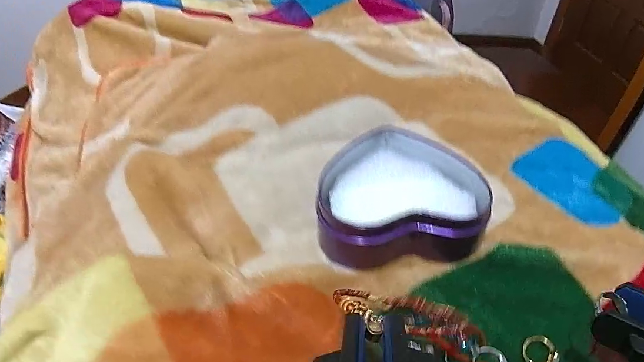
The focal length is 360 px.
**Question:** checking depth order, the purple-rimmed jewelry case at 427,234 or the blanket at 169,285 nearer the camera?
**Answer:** The blanket

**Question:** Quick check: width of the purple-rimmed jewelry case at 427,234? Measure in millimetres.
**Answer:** Approximately 101 millimetres

